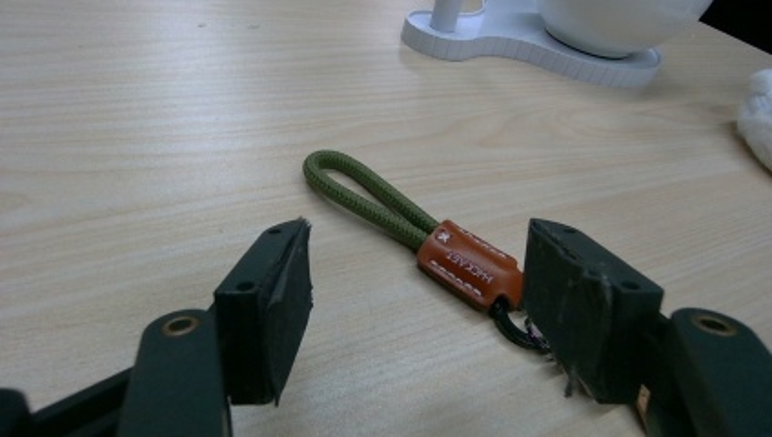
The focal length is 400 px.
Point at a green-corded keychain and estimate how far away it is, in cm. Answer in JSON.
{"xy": [477, 272], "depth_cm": 13.9}
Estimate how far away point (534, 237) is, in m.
0.095
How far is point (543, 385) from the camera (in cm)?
12.7
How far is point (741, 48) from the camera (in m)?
0.484
